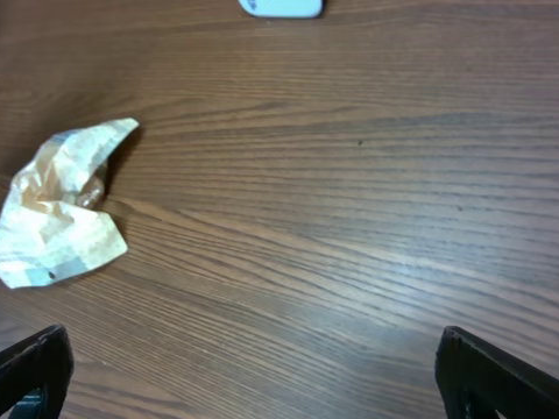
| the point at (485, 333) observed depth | 26.3 cm |
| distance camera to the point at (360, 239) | 30.4 cm |
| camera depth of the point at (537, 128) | 28.4 cm |
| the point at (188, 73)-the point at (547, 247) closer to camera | the point at (547, 247) |
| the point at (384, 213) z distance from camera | 30.3 cm |
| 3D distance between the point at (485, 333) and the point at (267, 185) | 19.9 cm |
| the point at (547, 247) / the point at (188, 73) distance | 35.8 cm |
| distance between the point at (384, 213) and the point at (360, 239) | 2.8 cm |
